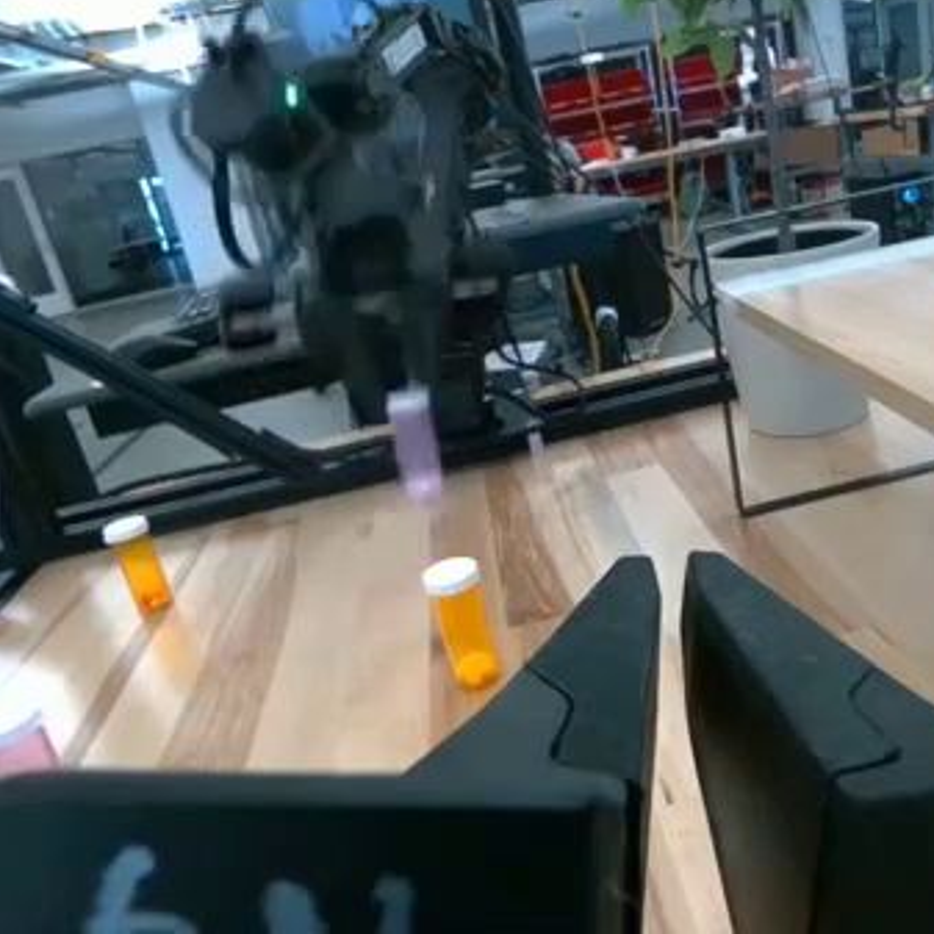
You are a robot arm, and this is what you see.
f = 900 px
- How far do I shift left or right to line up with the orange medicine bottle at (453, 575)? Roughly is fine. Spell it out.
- seven centimetres left
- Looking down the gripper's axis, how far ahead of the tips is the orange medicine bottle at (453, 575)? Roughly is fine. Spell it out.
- twenty-eight centimetres
